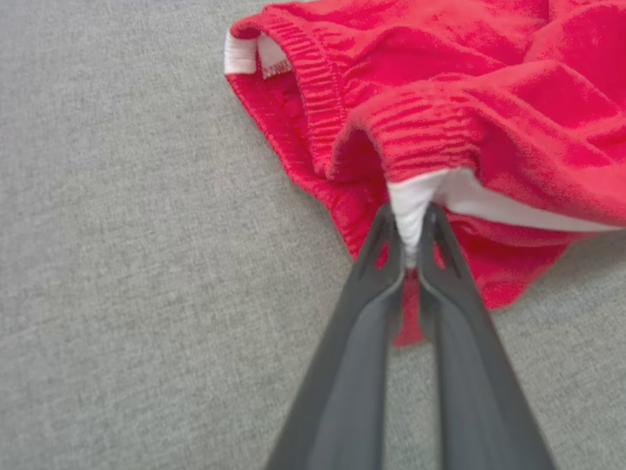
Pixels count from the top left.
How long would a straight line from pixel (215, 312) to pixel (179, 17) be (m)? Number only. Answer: 0.168
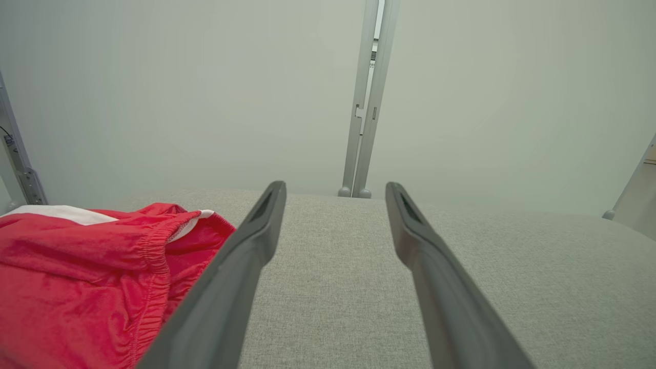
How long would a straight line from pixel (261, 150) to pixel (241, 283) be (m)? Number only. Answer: 0.717
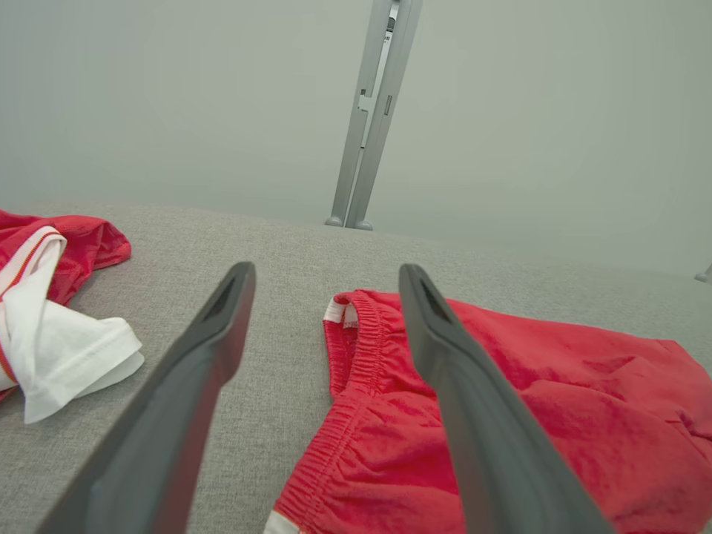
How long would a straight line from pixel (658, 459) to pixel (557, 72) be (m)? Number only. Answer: 0.711
